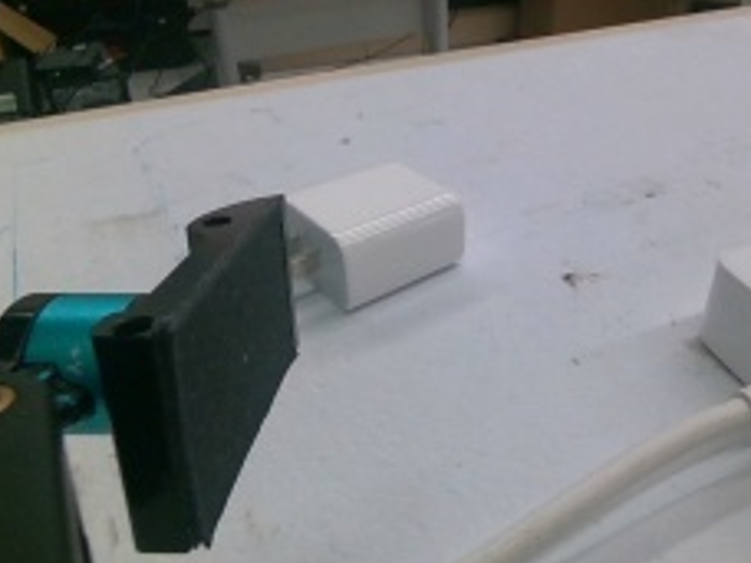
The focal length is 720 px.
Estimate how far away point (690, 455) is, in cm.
16.9
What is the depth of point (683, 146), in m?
0.349
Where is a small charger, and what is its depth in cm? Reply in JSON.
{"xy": [373, 225], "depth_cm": 22.8}
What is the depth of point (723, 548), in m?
0.159
